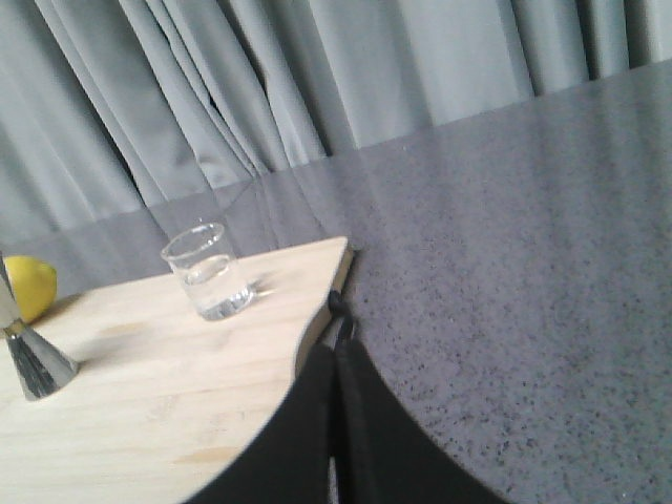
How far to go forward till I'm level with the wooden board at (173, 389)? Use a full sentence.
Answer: Looking down the gripper's axis, the fingertips are behind the wooden board at (173, 389) by 17.2 centimetres.
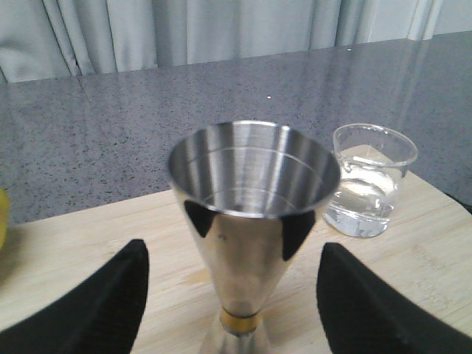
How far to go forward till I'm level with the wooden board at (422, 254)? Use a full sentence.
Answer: Looking down the gripper's axis, the fingertips are behind the wooden board at (422, 254) by 9.6 centimetres.
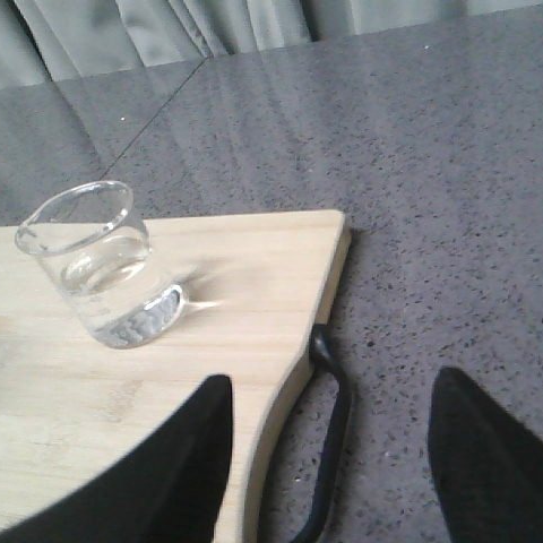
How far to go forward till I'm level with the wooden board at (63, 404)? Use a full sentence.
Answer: Looking down the gripper's axis, the fingertips are behind the wooden board at (63, 404) by 9.7 centimetres.
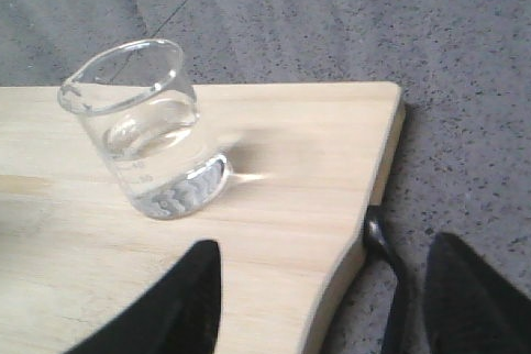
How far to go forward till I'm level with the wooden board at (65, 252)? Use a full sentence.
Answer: Looking down the gripper's axis, the fingertips are behind the wooden board at (65, 252) by 9.3 centimetres.
